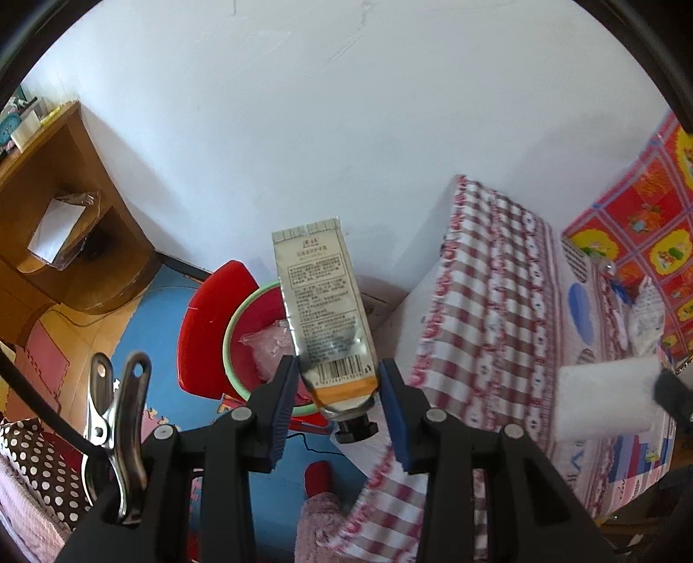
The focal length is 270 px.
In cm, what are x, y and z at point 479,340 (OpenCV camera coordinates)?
(11.5, 3.8, 19.1)

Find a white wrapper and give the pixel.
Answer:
(648, 316)

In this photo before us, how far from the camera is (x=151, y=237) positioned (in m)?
0.760

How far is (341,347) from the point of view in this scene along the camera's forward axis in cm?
12.7

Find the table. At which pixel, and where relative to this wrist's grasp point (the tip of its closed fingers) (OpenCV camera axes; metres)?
(490, 303), offset (0.135, -0.026, 0.077)

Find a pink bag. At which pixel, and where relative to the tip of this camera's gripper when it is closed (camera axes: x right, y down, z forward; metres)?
(269,351), offset (-0.131, 0.077, 0.371)

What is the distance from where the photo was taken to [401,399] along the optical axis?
0.296ft

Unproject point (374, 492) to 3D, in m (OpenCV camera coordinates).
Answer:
(0.025, 0.132, 0.141)

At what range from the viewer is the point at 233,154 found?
370 millimetres

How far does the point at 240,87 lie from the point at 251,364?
1.550ft

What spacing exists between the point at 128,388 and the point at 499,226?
12.98 inches

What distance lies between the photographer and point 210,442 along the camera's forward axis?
6.4cm

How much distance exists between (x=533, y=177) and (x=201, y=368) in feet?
2.000

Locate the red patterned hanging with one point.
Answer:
(641, 217)

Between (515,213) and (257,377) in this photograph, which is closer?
(515,213)

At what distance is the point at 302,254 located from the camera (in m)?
0.142

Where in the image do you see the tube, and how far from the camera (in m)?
(326, 316), 0.133 m

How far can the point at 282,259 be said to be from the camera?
143mm

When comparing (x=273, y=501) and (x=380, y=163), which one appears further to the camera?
(x=273, y=501)

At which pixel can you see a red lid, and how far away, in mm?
(208, 325), 471 mm

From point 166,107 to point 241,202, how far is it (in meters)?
0.244

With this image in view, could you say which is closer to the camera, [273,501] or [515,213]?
[515,213]

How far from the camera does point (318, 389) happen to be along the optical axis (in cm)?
12.0
